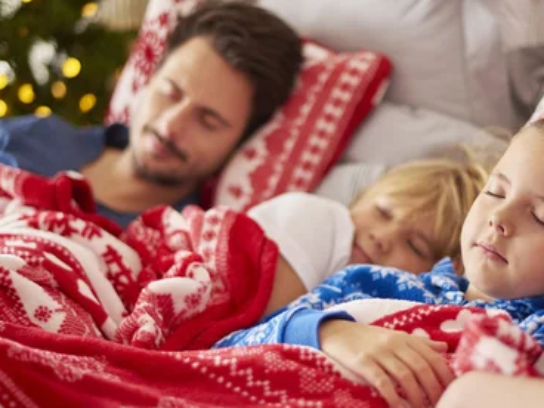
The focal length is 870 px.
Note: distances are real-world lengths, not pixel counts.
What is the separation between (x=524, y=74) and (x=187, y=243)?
0.80 meters

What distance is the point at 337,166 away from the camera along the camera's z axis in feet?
6.11

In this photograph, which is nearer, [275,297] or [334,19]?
[275,297]

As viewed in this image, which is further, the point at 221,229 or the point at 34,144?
the point at 34,144

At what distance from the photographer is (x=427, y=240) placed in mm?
1488

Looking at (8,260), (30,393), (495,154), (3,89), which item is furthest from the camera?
(3,89)

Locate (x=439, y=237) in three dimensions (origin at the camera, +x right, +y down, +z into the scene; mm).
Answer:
(289, 57, 1481)

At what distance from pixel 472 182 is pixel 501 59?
1.33 ft

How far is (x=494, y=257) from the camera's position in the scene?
108 cm

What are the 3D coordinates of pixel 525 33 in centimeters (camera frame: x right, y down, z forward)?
(53, -35, 178)

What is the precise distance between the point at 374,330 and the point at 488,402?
250 mm

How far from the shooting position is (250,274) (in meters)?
1.43

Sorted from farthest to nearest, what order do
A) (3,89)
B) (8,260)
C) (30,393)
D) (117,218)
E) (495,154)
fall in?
(3,89), (117,218), (495,154), (8,260), (30,393)

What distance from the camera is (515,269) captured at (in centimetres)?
107

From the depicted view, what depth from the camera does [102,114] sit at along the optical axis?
8.48ft

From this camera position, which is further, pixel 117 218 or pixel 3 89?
pixel 3 89

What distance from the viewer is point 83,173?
6.31 feet

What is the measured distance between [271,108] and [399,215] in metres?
0.55

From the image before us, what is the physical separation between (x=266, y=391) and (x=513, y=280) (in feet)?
1.12

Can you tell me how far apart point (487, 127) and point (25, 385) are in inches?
44.0

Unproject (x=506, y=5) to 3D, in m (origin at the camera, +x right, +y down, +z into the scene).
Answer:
(0.49, -0.42, 1.79)

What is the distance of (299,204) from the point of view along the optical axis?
152 cm

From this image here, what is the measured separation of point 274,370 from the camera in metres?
1.02
